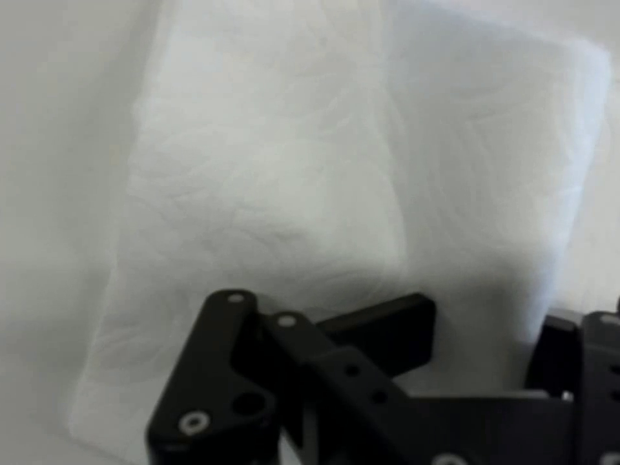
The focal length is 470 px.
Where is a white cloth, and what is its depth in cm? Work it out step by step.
Pixel: (361, 157)
Edges: (127, 197), (550, 294)
Apparent size = sqrt((550 - 127)^2 + (294 - 197)^2) = 434 px
Actual size ≈ 12.8 cm
Depth = focal length * actual size / apparent size = 470 * 12.8 / 434 = 13.9 cm
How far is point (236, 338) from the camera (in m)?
0.109
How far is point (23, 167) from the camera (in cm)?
13.6
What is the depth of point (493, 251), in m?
0.138
